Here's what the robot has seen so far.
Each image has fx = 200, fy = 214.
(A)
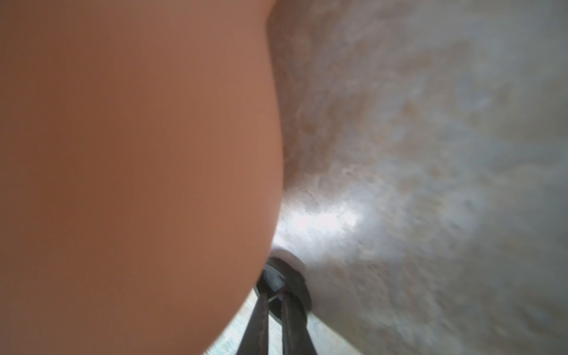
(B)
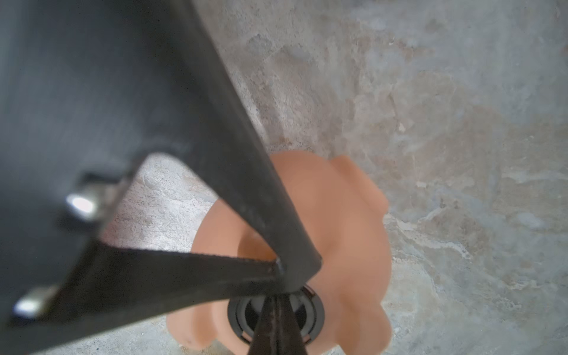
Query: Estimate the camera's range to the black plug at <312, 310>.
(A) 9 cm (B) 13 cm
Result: A
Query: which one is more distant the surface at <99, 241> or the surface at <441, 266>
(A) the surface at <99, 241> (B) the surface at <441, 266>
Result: B
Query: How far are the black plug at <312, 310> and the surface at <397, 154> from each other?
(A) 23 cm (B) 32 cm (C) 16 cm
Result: C
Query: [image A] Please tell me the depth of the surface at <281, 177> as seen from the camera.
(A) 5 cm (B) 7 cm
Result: B
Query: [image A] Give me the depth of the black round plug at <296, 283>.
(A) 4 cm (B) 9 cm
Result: B
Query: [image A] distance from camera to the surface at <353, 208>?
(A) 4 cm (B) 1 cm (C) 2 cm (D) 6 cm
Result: D
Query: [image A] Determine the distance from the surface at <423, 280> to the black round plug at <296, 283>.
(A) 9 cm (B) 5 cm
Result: B
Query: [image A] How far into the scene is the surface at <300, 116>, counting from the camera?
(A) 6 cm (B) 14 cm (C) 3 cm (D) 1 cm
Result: A
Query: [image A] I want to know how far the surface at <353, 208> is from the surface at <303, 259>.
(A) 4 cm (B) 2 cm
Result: A
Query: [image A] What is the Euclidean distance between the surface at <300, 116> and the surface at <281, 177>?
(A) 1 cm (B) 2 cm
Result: B
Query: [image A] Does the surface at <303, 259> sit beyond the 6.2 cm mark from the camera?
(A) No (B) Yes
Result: B
